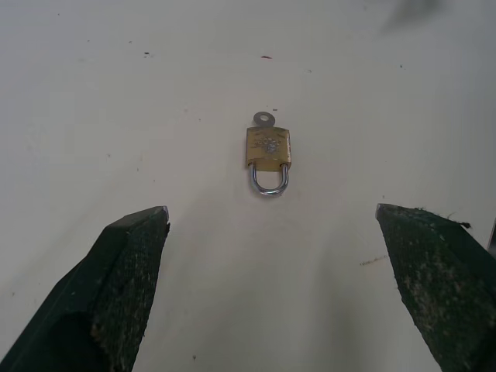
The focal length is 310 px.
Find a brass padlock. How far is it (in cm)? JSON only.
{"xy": [267, 141], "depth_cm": 16.2}
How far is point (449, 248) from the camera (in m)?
0.068
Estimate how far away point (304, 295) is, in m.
0.129
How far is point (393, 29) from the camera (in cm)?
23.8
